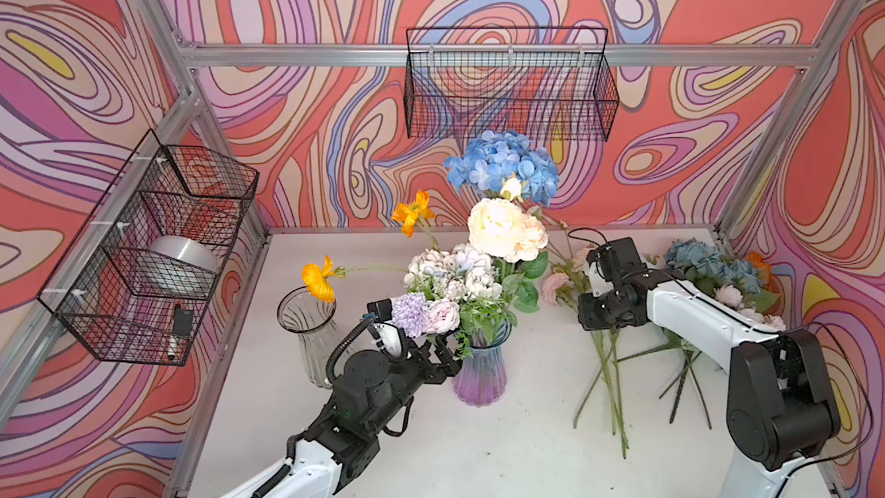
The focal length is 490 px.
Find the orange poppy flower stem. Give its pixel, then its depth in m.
(412, 214), 0.696 m
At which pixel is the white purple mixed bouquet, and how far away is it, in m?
(454, 291), 0.703 m
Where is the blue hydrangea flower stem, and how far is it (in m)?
(491, 158), 0.688 m
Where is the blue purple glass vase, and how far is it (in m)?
(480, 379), 0.882 m
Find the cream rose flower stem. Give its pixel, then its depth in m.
(504, 233), 0.638 m
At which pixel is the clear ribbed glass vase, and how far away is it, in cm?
(312, 316), 84.6 cm
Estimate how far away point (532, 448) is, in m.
0.88
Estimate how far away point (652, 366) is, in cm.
99.0
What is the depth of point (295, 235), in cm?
126.5
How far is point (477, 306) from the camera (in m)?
0.69
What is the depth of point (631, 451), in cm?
88.6
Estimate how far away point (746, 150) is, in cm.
112.2
